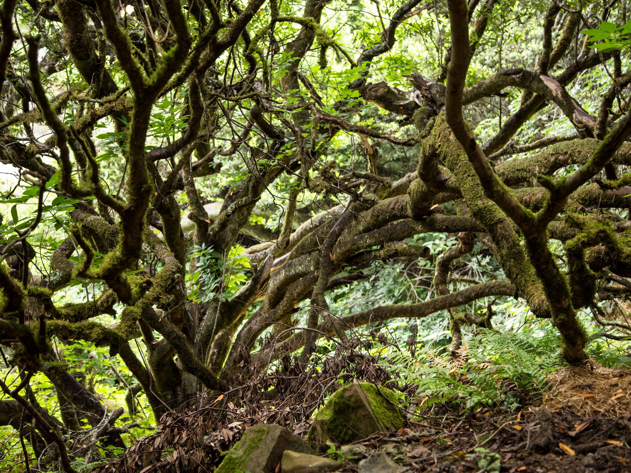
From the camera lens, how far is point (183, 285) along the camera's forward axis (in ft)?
15.9

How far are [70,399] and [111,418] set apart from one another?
4.52 ft

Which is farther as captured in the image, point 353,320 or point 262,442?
point 353,320

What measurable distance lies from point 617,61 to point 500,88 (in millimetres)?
1720

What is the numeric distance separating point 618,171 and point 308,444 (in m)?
6.27

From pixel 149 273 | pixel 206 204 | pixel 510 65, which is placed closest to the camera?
pixel 149 273

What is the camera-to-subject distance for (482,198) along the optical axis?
280 centimetres

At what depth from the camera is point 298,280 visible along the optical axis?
549 centimetres

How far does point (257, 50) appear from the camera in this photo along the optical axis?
3704 millimetres

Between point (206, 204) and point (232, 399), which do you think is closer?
point (232, 399)

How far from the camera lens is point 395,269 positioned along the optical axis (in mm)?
10467

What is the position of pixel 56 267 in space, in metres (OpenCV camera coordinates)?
(-2.21, 0.27, 3.69)

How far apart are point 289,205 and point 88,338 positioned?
4193mm

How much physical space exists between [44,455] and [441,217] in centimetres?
452

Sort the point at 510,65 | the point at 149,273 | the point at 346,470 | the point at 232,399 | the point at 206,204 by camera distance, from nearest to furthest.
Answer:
the point at 346,470 → the point at 232,399 → the point at 149,273 → the point at 510,65 → the point at 206,204

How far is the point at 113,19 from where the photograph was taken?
5.14 ft

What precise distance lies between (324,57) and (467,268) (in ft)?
22.8

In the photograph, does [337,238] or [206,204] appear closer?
[337,238]

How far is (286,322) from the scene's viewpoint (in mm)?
5719

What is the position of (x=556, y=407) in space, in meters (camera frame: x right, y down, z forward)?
(1.19, 0.85, 2.16)

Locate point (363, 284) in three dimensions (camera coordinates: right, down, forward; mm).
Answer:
(1193, 1195, 10928)

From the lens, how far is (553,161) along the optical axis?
373 cm

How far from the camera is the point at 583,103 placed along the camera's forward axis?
27.7 feet
